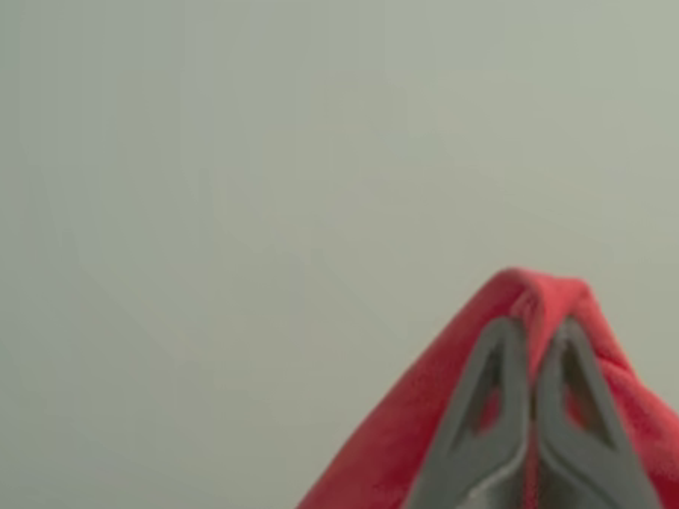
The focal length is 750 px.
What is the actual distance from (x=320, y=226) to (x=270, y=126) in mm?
56

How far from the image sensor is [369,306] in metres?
0.413

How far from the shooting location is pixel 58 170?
1.288 ft

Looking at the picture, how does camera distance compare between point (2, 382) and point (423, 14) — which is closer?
point (423, 14)

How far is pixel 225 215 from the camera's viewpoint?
0.400m

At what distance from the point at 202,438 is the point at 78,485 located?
7.0 centimetres

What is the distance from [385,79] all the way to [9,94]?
0.174 m

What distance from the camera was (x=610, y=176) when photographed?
40.4 centimetres

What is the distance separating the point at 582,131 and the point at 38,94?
271 mm

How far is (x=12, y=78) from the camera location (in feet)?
1.254

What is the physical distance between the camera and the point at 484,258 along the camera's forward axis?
410mm

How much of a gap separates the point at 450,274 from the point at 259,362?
0.376 ft

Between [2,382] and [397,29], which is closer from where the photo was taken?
[397,29]

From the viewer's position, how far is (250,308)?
0.411m

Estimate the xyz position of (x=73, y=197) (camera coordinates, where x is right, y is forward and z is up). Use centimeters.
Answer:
(-12.6, 39.6, 2.7)

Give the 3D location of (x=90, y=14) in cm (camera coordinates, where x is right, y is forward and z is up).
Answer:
(-11.1, 37.6, 11.0)

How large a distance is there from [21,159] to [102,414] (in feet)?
0.444

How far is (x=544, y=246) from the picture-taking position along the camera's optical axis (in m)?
0.411

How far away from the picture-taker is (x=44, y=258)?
1.319ft

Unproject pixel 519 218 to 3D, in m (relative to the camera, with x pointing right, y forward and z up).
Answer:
(0.100, 0.406, 0.020)
